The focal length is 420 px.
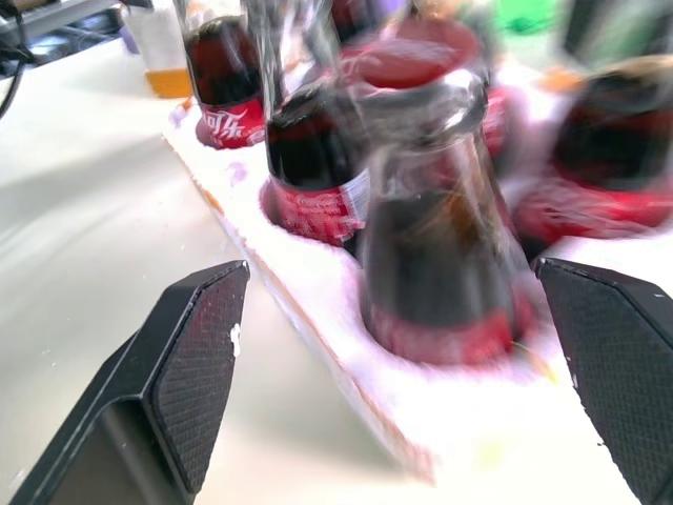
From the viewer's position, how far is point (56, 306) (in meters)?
0.321

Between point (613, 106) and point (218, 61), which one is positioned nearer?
point (613, 106)

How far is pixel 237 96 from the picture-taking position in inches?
8.84

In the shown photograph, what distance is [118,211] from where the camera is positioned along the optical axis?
0.387 m

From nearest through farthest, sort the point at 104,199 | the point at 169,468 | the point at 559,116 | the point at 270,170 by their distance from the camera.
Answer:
the point at 169,468 < the point at 559,116 < the point at 270,170 < the point at 104,199

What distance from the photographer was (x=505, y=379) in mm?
118

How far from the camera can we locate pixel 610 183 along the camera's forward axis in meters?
0.149

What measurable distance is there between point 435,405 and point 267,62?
0.455 ft

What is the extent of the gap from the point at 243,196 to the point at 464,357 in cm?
13.0

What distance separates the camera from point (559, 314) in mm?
93

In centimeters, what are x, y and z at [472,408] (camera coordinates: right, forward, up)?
(3.9, 11.4, -4.3)

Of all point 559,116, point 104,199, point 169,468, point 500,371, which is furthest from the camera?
point 104,199

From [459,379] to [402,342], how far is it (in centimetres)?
2.0

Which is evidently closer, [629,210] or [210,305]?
[210,305]

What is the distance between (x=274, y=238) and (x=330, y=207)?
29 millimetres

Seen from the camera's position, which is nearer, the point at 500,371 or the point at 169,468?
the point at 169,468

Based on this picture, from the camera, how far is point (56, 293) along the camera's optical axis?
33.1 centimetres

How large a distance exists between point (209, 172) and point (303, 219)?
76 mm

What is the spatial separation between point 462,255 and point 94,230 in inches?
14.26

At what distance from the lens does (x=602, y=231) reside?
15.6 cm

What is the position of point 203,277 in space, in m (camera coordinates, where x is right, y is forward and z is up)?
(-0.026, 0.085, -0.005)

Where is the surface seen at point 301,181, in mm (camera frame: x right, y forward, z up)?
(-12, 170, 28)

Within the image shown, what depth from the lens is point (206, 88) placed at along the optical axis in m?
0.227
